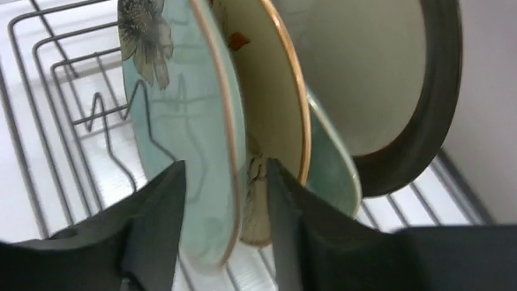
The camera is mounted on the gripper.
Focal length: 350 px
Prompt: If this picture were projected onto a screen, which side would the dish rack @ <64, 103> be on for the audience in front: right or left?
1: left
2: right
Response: 1

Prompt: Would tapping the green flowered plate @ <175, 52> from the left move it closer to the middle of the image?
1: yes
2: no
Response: 1

